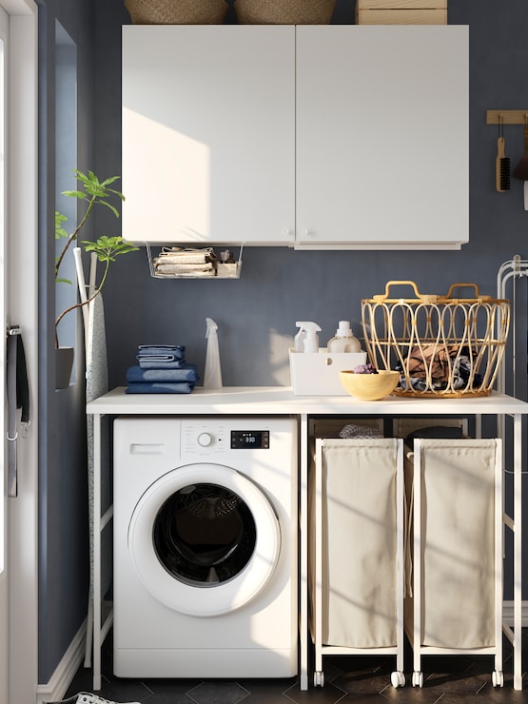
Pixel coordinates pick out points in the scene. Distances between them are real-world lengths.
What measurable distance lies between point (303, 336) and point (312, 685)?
1240mm

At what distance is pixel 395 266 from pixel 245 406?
0.98 m

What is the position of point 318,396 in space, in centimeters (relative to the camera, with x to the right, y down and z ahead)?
(20, 16, 275)

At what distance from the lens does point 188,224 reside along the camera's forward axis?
277 cm

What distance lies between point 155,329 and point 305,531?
1.08 metres

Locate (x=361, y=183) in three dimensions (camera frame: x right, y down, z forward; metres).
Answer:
(0.36, -0.61, 2.75)

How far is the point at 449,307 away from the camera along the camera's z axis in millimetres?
3082

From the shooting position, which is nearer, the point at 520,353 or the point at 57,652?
the point at 57,652

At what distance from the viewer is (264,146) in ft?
9.01

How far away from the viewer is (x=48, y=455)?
7.63 feet

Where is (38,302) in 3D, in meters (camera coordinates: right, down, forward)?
(-0.68, -0.15, 2.28)

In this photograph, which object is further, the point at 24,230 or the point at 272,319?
the point at 272,319

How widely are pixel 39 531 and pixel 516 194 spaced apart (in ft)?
7.36

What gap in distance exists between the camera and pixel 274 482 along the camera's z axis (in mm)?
2531

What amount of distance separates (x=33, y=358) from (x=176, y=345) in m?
0.75

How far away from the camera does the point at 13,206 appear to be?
224cm

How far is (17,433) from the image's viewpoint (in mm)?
2228

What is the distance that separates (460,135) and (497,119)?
433 mm

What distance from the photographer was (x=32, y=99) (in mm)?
2228

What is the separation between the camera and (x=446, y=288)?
3112 mm

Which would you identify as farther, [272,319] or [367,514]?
[272,319]
